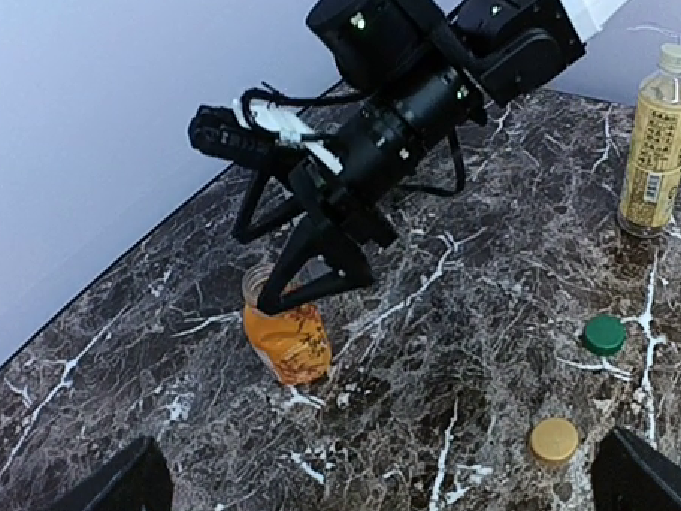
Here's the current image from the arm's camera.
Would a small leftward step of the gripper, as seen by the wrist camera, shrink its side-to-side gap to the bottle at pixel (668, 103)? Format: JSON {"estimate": "no"}
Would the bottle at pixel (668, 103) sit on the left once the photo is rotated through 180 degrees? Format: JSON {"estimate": "yes"}
